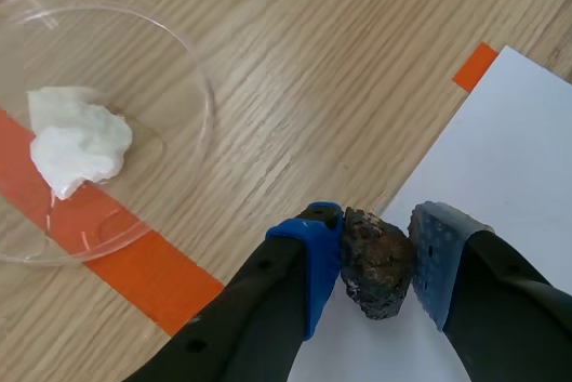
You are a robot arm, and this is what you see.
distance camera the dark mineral Approx. 119 millimeters
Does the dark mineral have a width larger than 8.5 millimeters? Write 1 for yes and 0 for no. 1
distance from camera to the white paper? Approx. 131 millimeters
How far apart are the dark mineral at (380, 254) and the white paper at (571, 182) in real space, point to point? Approx. 65 millimeters
